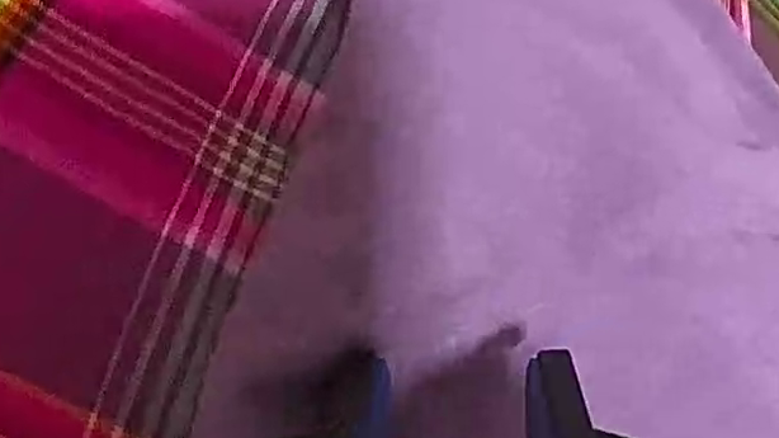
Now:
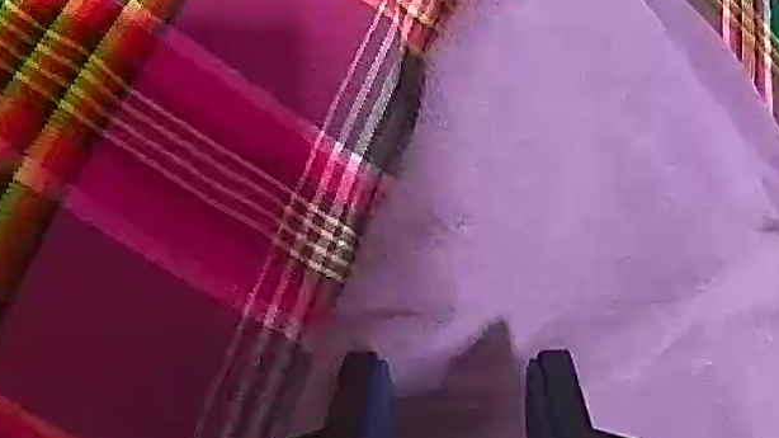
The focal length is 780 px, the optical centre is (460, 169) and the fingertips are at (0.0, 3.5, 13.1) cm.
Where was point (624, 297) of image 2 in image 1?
[584, 215]
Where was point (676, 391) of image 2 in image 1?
[641, 309]
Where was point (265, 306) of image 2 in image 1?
[186, 225]
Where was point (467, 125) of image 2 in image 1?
[407, 41]
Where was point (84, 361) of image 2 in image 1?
out of view
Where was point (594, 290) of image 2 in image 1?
[551, 209]
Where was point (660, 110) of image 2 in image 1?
[621, 28]
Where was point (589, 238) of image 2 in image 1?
[543, 155]
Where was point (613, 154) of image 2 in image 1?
[569, 70]
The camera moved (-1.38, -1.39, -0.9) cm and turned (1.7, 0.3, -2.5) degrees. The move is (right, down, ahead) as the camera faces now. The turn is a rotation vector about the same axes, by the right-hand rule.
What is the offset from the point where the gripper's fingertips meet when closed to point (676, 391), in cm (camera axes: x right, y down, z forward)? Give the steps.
Match in image 1: (641, 309)
Lens distortion: too large to triangulate
Depth by eye ~ 16.7 cm
Right of the camera ~ 4.9 cm
Down from the camera ~ 5.0 cm
From the fingertips = (right, down, depth) - fingertips = (4.9, 5.0, 16.7) - (0.0, 3.5, 13.1) = (4.9, 1.5, 3.6) cm
Between the fingers? no
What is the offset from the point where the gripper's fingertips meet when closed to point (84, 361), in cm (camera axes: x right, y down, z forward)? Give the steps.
Match in image 1: out of view, so can't triangulate
Depth by eye ~ 11.7 cm
Right of the camera ~ -6.3 cm
Down from the camera ~ 3.2 cm
From the fingertips = (right, down, depth) - fingertips = (-6.3, 3.2, 11.7) - (0.0, 3.5, 13.1) = (-6.3, -0.3, -1.4) cm
Between the fingers? no
